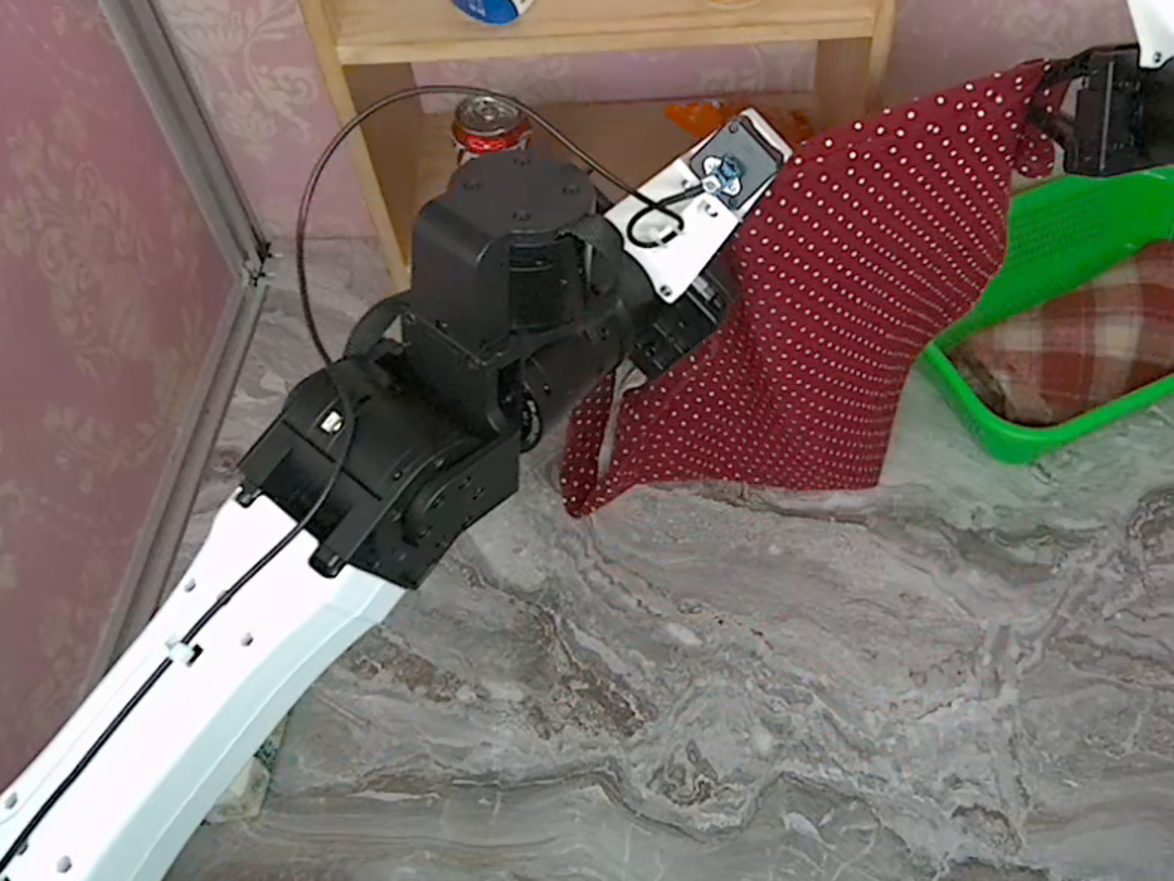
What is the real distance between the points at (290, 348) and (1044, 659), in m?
0.791
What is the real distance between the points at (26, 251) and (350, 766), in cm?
48.6
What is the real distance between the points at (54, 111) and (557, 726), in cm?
65.5
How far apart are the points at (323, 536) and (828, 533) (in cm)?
65.0
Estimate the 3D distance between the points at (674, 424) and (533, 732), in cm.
27.3
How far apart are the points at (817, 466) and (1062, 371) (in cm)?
28.5
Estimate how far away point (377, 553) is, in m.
0.415
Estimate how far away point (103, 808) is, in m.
0.388
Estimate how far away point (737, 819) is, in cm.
84.9
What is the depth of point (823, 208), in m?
0.647
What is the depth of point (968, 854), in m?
0.829
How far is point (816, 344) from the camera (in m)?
0.747
